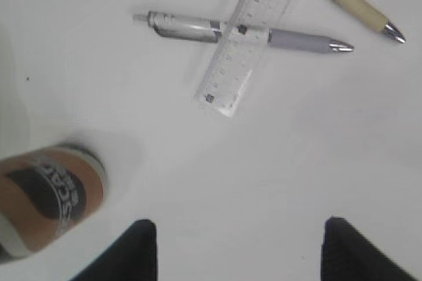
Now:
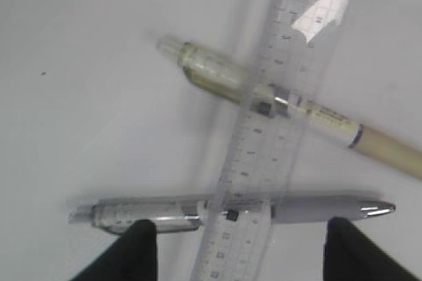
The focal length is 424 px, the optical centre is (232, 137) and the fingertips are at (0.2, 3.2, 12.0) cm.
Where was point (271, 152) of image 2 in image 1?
out of view
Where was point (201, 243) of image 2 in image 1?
[217, 47]
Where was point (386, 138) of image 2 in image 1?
out of view
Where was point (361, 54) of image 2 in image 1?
out of view
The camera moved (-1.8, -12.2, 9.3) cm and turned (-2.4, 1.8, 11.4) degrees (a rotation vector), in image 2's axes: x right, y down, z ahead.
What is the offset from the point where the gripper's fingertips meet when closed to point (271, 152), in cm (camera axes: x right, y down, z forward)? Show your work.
In image 1: out of view, so can't triangulate
Depth by eye ≈ 19.3 cm
Right of the camera = (x − centre x) × depth ÷ focal length = (271 − 232) × 19.3 ÷ 424 = 1.8 cm
Down from the camera = (y − centre y) × depth ÷ focal length = (152 − 137) × 19.3 ÷ 424 = 0.7 cm
Offset = (right, down, depth) − fingertips = (1.8, 0.7, 19.3) − (0.2, 3.2, 12.0) = (1.6, -2.5, 7.3) cm
Between the fingers? no
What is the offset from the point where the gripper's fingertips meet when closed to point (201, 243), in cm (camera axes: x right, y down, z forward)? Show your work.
In image 1: (217, 47)
Lens distortion: small
Corrected for the turn = (217, 47) rotated by (2.4, -1.8, -11.4) degrees = (184, 34)
Parallax in y = 34 − 243 = -209 px
Pixels from centre = 34 − 137 = -103 px
Depth = (focal length × move down − pixels from centre × move ahead) ÷ parallax = (424 × (-12.2) − (-103) × 9.3) ÷ (-209) = (-5172.8 − (-957.9)) ÷ (-209) = -4214.9 ÷ (-209) = 20.2 cm
Right of the camera = (x − centre x) × depth ÷ focal length = (201 − 232) × 20.2 ÷ 424 = -1.5 cm
Down from the camera = (y − centre y) × depth ÷ focal length = (243 − 137) × 20.2 ÷ 424 = 5.0 cm
Offset = (right, down, depth) − fingertips = (-1.5, 5.0, 20.2) − (0.2, 3.2, 12.0) = (-1.7, 1.8, 8.2) cm
Between the fingers? no
